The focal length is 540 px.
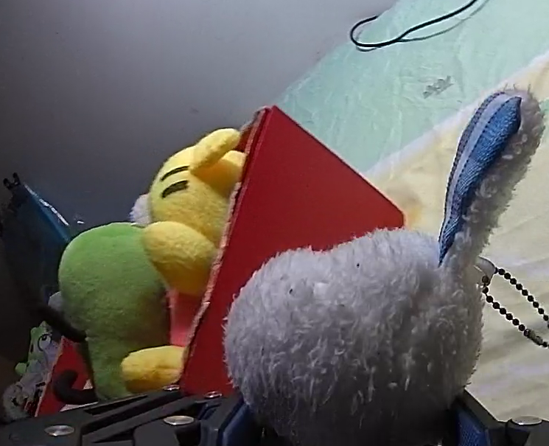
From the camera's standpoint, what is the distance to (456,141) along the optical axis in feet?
1.243

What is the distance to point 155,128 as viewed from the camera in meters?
0.893

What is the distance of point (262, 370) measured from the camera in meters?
0.121

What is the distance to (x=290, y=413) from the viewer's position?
0.376 feet

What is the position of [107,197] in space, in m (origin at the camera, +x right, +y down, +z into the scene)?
(-0.328, -0.052, 1.047)

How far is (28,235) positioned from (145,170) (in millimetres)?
339

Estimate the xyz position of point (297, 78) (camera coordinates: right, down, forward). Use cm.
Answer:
(2.9, -20.6, 76.8)

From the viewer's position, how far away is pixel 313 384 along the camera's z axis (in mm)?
113

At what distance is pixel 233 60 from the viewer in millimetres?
765

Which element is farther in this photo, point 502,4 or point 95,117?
point 95,117

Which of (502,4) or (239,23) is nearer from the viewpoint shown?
(502,4)

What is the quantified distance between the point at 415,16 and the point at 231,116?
0.357m

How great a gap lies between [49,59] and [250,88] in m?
0.341

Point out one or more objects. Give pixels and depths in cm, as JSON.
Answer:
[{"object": "green plush", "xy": [107, 284], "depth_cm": 31.0}]

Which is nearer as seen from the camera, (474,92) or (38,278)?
(474,92)

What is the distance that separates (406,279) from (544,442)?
4.8 cm

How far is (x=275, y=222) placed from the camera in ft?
0.974

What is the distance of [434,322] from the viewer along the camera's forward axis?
4.47 inches
